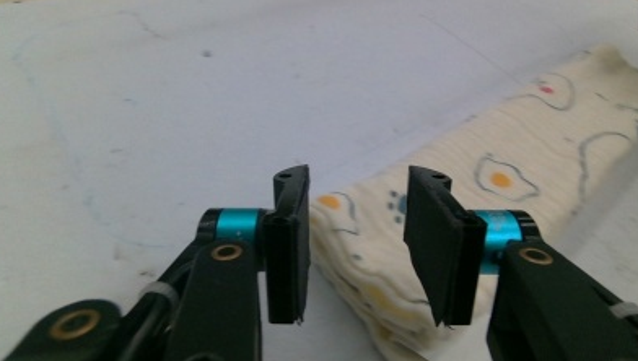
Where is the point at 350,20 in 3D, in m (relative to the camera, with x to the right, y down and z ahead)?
(0.025, -0.128, 0.280)

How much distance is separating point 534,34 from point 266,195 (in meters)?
0.307

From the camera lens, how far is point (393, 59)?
10.08 inches

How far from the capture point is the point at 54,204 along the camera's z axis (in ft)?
0.487

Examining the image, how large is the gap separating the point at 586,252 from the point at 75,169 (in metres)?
0.252

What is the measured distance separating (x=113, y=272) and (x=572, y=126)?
0.251 meters

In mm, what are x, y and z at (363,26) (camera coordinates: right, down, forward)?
(35, -122, 278)

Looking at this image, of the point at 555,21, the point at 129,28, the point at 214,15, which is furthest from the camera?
the point at 555,21

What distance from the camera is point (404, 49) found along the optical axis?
0.267m

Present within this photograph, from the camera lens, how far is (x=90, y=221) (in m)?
0.146

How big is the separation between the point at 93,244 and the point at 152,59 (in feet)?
0.404

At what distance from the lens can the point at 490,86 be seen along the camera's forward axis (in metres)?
0.256

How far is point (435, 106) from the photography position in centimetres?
23.1

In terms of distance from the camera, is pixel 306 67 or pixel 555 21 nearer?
pixel 306 67

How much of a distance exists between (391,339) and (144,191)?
0.122m

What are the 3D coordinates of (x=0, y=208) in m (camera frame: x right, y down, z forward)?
(-0.128, 0.011, 0.144)

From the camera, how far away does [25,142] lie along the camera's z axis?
0.538 ft

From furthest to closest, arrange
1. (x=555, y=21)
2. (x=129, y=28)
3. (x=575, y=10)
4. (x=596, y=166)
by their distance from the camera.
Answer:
(x=575, y=10), (x=555, y=21), (x=129, y=28), (x=596, y=166)

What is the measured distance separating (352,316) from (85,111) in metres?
0.165

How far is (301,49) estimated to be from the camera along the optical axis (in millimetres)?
244

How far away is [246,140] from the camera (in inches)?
7.36

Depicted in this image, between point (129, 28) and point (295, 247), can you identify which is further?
point (129, 28)

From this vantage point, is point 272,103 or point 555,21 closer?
point 272,103
